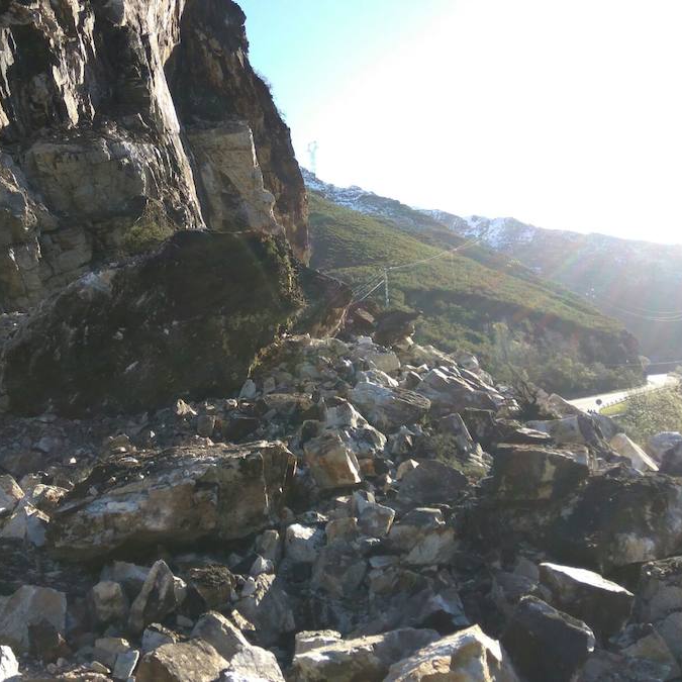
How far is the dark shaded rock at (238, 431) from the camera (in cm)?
580.1
